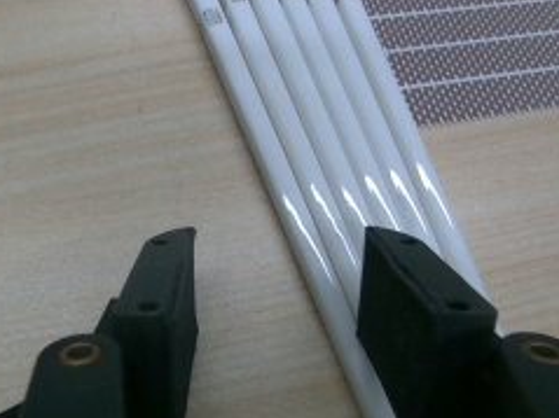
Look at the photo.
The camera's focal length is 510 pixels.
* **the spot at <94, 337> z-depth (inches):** 3
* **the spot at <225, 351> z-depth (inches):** 4
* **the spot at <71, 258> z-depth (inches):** 4
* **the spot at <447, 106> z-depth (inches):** 6
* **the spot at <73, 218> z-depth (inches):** 5
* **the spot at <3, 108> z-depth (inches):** 5
